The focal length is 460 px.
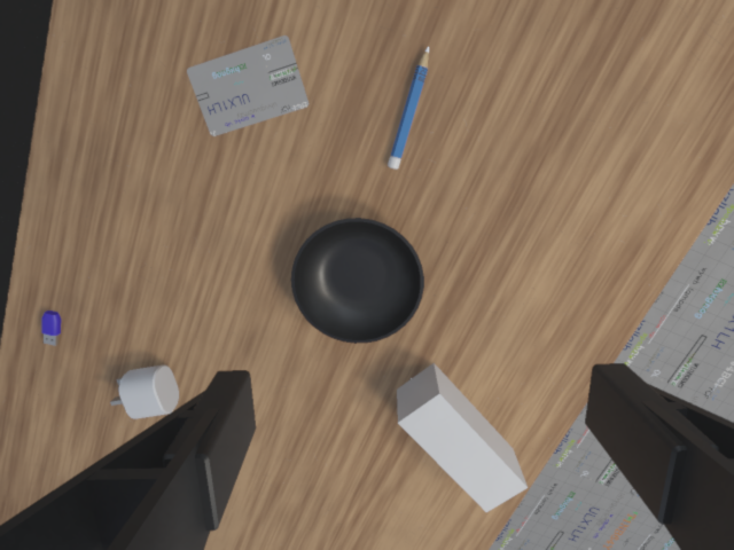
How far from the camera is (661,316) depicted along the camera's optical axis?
3.987 feet

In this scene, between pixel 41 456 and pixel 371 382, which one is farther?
pixel 41 456

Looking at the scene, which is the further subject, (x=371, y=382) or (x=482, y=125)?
(x=371, y=382)

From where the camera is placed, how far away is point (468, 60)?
355mm

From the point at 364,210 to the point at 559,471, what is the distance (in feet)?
4.333

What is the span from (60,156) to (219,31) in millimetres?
175

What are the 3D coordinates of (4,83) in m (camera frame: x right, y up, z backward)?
(-0.476, 0.252, -0.603)

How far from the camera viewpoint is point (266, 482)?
495mm

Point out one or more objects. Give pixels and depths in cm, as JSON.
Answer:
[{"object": "block", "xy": [459, 438], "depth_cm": 40.4}, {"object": "charger", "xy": [147, 392], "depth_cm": 42.1}, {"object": "pencil", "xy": [408, 111], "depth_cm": 36.1}, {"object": "bowl", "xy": [357, 281], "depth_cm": 41.3}, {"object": "card", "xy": [248, 86], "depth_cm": 36.7}, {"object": "USB stick", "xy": [51, 327], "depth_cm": 43.3}]

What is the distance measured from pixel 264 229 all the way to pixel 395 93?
0.520 ft

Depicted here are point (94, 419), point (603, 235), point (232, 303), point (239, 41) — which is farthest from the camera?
point (94, 419)

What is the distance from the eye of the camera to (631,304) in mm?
413

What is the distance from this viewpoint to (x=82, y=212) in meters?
0.407

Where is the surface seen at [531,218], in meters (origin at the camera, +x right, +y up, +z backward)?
(0.140, 0.048, -0.392)

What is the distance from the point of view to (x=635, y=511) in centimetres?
142.4

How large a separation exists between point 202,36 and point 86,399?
369 mm

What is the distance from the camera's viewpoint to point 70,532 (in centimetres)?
6.2

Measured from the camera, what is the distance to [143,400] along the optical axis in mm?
424
